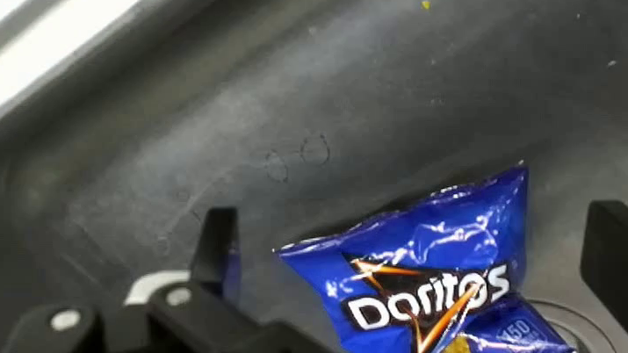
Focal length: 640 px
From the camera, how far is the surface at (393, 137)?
33.1 cm

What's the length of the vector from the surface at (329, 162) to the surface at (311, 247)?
4.6 cm

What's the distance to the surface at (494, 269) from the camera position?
29.9 cm

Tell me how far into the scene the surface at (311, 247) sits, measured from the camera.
33.9 cm

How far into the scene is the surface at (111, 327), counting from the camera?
11.3 cm

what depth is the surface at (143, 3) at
19.3 cm

